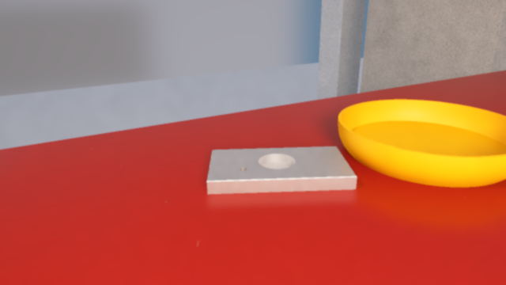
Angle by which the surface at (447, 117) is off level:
73 deg
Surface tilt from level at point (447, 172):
75 deg
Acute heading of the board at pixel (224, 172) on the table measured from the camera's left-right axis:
2 deg
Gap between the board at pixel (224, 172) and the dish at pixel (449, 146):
0.7 cm
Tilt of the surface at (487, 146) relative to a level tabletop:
0 deg
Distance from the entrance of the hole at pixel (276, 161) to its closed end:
0.7 cm
